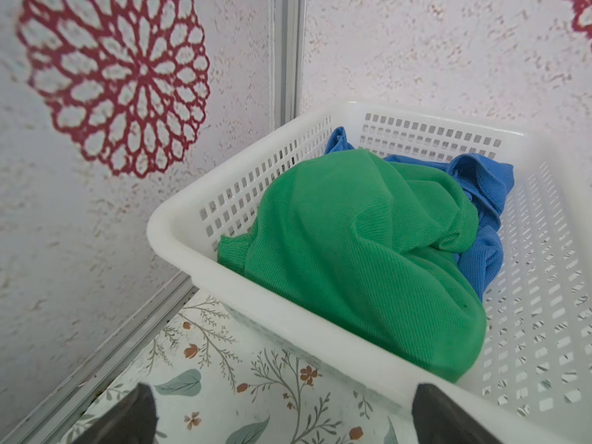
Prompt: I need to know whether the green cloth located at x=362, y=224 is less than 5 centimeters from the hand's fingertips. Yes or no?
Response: No.

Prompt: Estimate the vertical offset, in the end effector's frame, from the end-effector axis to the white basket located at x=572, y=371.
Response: Go 2.3 centimeters down.

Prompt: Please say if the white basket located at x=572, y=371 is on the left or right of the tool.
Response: Right, as far as I can tell.

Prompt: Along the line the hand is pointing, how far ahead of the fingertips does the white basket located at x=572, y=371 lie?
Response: Looks like 2.9 centimeters.

